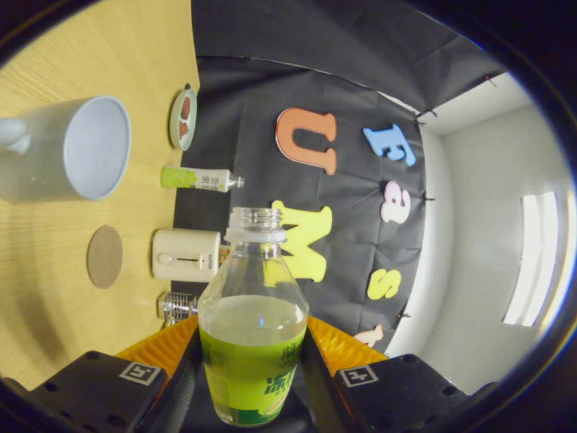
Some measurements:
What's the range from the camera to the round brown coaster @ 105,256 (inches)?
10 inches
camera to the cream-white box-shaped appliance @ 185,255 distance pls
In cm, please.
44 centimetres
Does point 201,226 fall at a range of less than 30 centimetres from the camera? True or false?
false
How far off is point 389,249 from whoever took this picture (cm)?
101 centimetres
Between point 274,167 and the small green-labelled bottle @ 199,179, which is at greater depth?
point 274,167
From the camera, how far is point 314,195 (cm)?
86 centimetres
